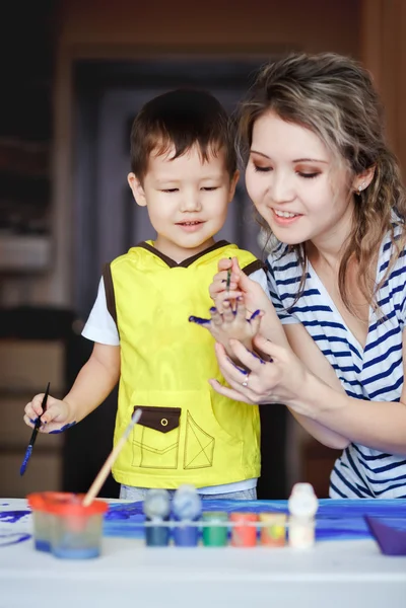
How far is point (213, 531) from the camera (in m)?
1.142
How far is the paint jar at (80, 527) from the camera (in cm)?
107.7
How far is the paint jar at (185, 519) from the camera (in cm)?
114.1
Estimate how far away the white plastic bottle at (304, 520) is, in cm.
116.5
